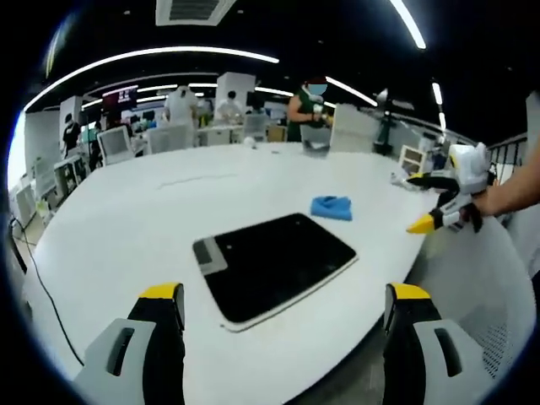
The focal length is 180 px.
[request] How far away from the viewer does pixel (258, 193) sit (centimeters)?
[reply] 47 centimeters
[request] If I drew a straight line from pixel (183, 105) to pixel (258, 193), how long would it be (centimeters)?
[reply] 231 centimeters
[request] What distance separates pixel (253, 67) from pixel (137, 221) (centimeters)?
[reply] 527 centimeters
